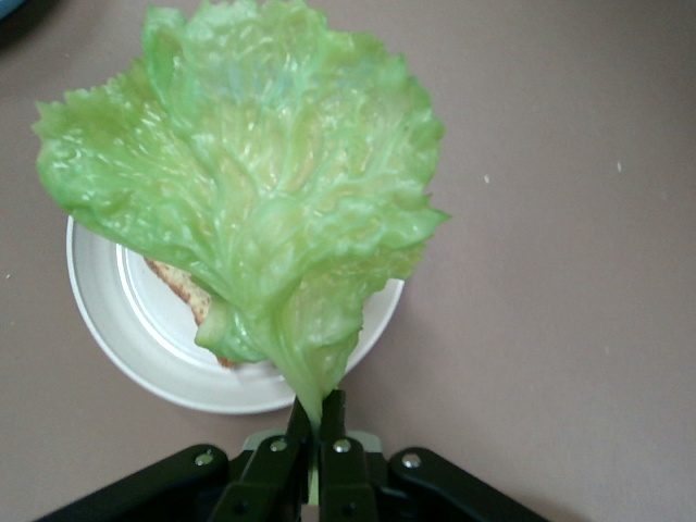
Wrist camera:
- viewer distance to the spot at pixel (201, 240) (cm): 11.1
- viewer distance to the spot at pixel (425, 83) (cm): 27.2
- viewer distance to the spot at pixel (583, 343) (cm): 25.7
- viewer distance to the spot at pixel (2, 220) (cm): 27.4
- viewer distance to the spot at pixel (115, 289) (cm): 25.4
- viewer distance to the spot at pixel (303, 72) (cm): 10.6
